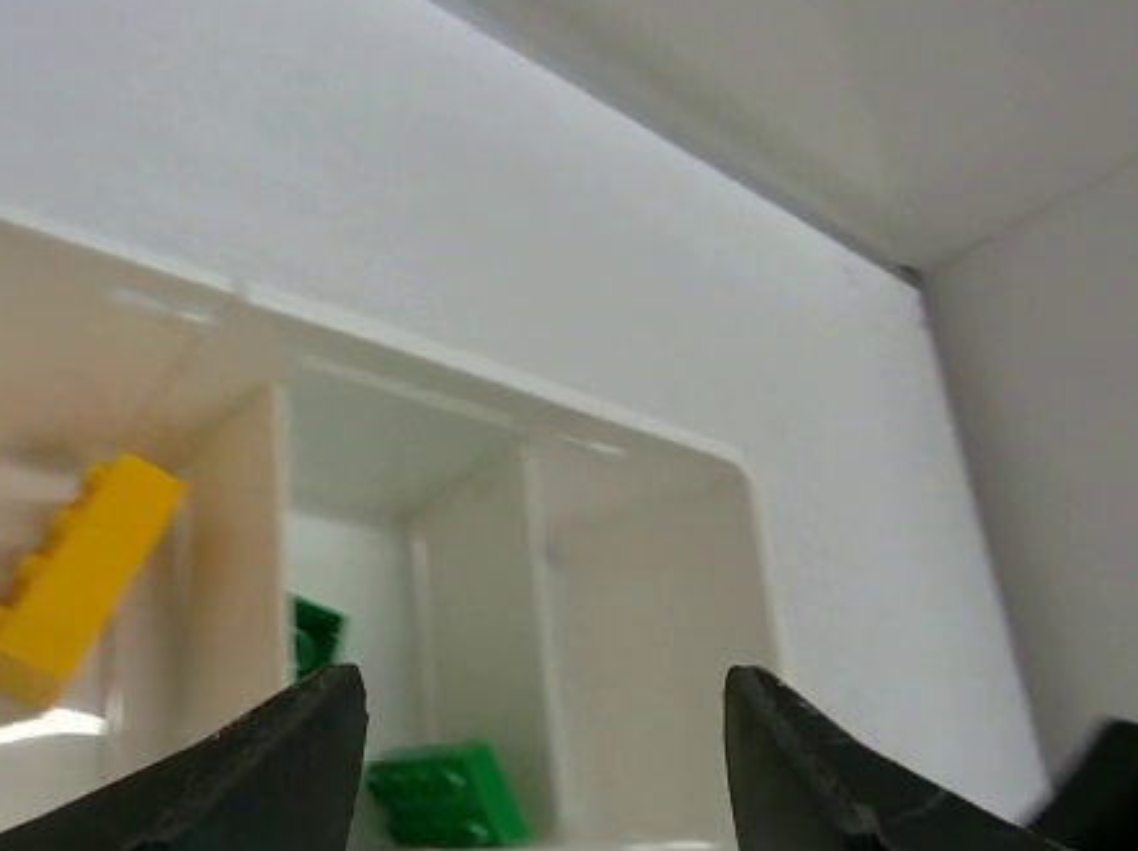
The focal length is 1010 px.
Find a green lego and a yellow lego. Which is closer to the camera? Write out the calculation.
Green lego: at (445, 795), depth ≈ 28.4 cm
Yellow lego: at (70, 584), depth ≈ 24.9 cm
Depths: 24.9 < 28.4
Closer: yellow lego
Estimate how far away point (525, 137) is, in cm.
50.0
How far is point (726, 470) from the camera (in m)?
0.37
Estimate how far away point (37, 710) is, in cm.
26.5
